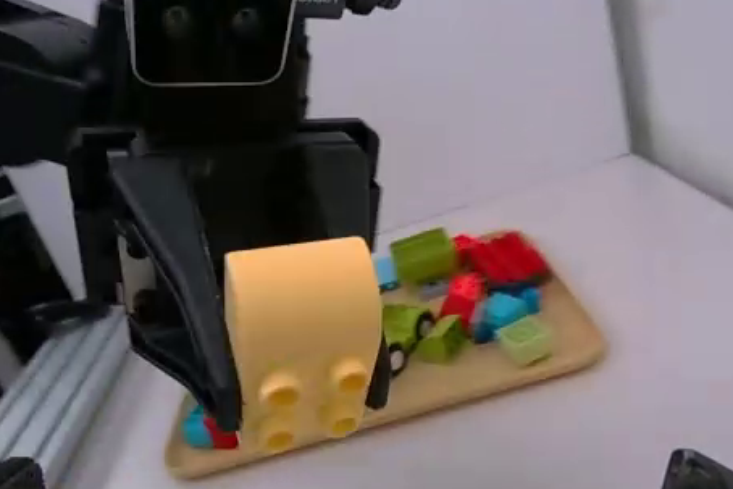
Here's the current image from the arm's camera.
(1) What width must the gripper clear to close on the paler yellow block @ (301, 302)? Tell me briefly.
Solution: The width across the paler yellow block @ (301, 302) works out to 32mm.
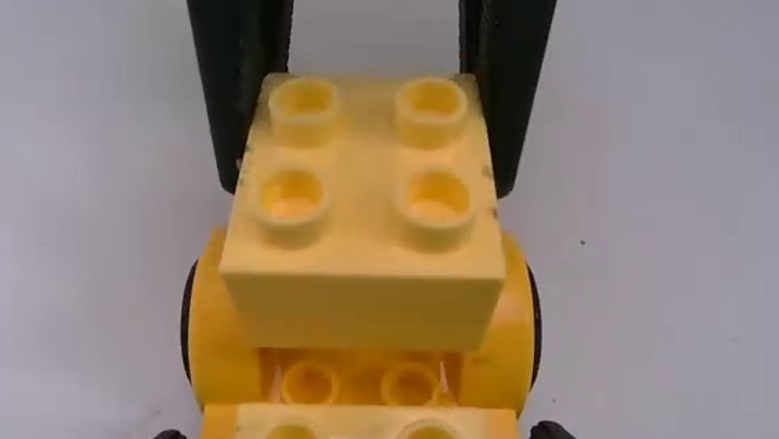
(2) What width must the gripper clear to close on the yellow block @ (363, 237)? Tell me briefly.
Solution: The width across the yellow block @ (363, 237) works out to 32mm.
